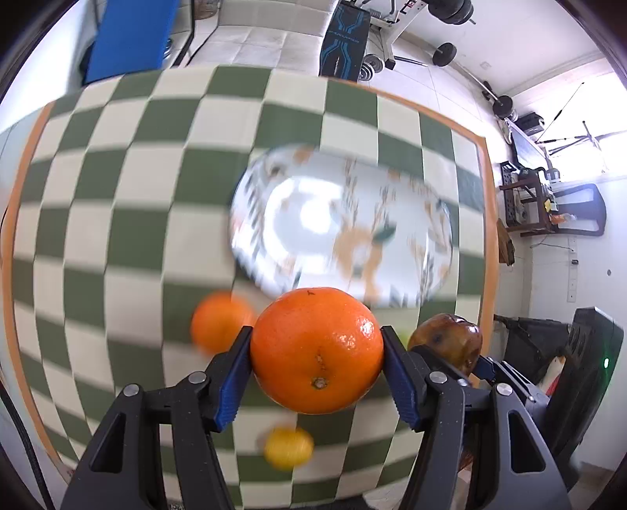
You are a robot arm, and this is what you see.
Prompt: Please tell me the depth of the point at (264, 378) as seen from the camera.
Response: 9.3 cm

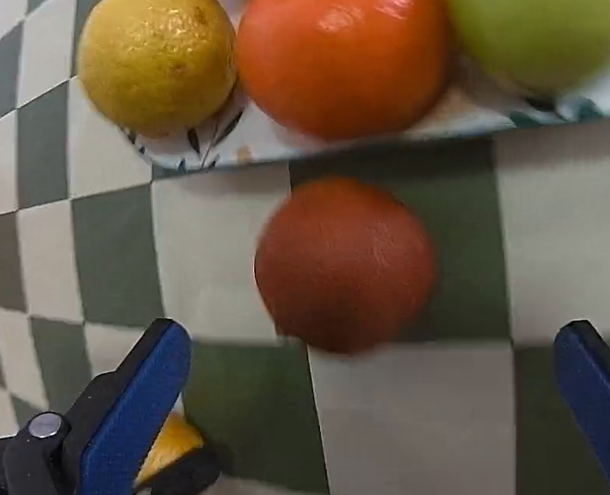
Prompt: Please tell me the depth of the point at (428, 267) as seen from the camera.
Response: 13.7 cm

